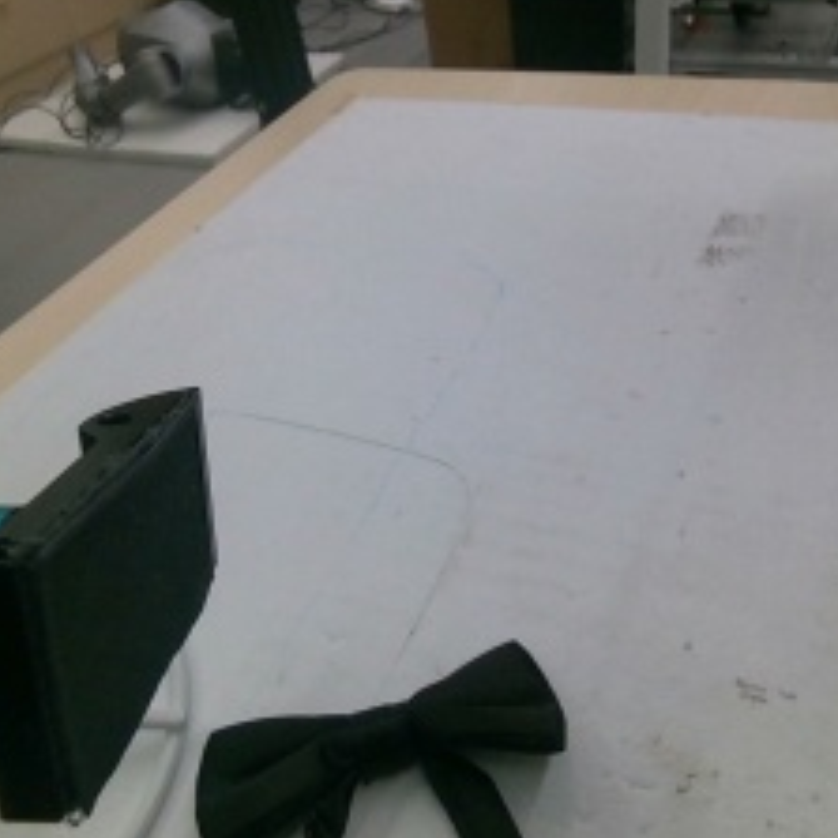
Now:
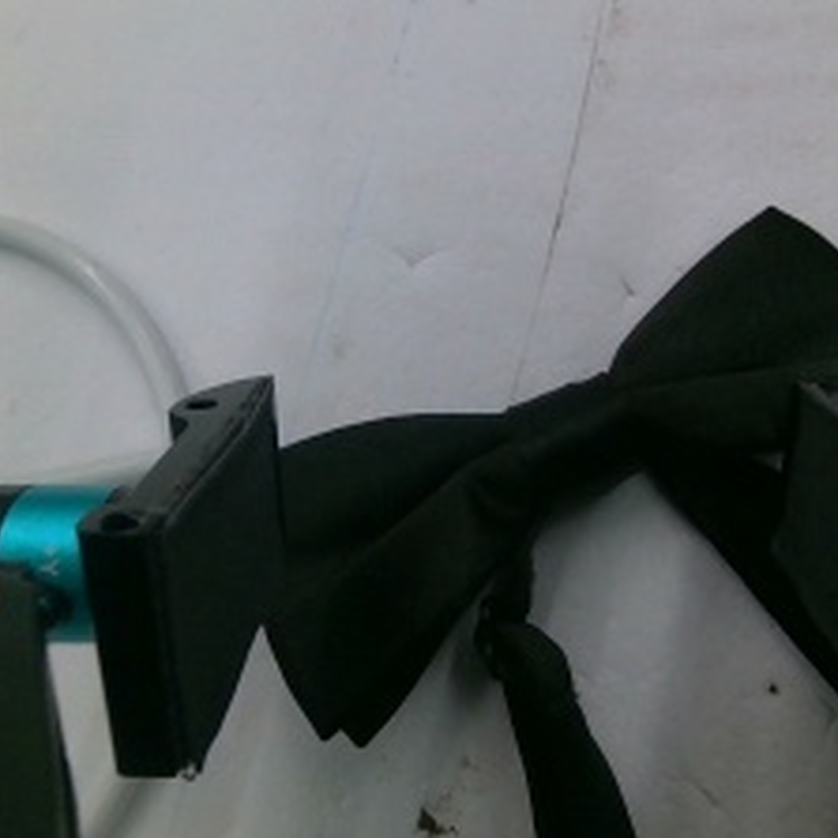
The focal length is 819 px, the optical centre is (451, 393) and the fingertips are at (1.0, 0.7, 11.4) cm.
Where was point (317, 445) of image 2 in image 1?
[251, 724]
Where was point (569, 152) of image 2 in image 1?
[427, 598]
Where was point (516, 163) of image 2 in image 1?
[399, 598]
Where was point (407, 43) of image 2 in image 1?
[361, 529]
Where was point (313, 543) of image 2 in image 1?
[226, 773]
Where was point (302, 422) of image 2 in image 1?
[250, 714]
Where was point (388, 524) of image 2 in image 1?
[275, 765]
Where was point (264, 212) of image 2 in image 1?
[263, 600]
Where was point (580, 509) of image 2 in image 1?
[382, 778]
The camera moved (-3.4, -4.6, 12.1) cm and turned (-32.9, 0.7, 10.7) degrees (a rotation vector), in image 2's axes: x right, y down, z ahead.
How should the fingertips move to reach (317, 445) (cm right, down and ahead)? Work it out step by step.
Match in image 1: (251, 724)
Lens distortion: small
With the camera's turn undone = (251, 724) rotated by (32.9, -0.7, -10.7) degrees = (272, 269)
Shift in y = 269 − 445 = -176 px
Pixels from centre = 269 − 393 = -124 px
Depth = (focal length × move down − pixels from centre × move ahead) ÷ shift = (819 × (-4.6) − (-124) × 12.1) ÷ (-176) = (-3767.4 − (-1500.4)) ÷ (-176) = -2267 ÷ (-176) = 12.9 cm
Right of the camera = (x − centre x) × depth ÷ focal length = (317 − 451) × 12.9 ÷ 819 = -2.1 cm
Down from the camera = (y − centre y) × depth ÷ focal length = (445 − 393) × 12.9 ÷ 819 = 0.8 cm
Offset = (right, down, depth) − fingertips = (-2.1, 0.8, 12.9) − (1.0, 0.7, 11.4) = (-3.1, 0.1, 1.5) cm
Between the fingers? maybe
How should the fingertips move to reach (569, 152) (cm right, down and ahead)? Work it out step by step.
Match in image 1: (427, 598)
Lens distortion: small
With the camera's turn undone = (427, 598) rotated by (32.9, -0.7, -10.7) degrees = (410, 118)
Shift in x = 410 − 569 = -159 px
Pixels from centre = 410 − 451 = -41 px
Depth = (focal length × move right − pixels from centre × move ahead) ÷ shift = (819 × (-3.4) − (-41) × 12.1) ÷ (-159) = (-2784.6 − (-496.1)) ÷ (-159) = -2288.5 ÷ (-159) = 14.4 cm
Right of the camera = (x − centre x) × depth ÷ focal length = (569 − 451) × 14.4 ÷ 819 = 2.1 cm
Down from the camera = (y − centre y) × depth ÷ focal length = (152 − 393) × 14.4 ÷ 819 = -4.2 cm
Offset = (right, down, depth) − fingertips = (2.1, -4.2, 14.4) − (1.0, 0.7, 11.4) = (1.1, -4.9, 3.0) cm
Between the fingers? no
